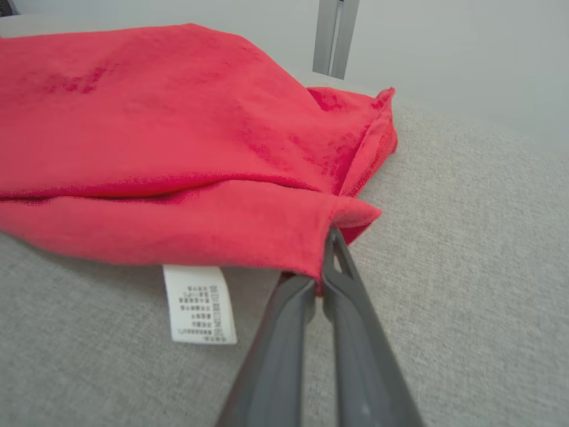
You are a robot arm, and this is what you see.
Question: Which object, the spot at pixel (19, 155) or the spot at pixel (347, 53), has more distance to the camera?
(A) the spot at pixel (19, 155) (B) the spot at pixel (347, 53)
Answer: B

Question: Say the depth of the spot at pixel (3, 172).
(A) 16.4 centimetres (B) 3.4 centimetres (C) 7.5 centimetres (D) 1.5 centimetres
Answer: A

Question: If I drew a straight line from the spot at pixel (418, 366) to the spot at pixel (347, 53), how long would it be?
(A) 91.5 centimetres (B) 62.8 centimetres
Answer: B

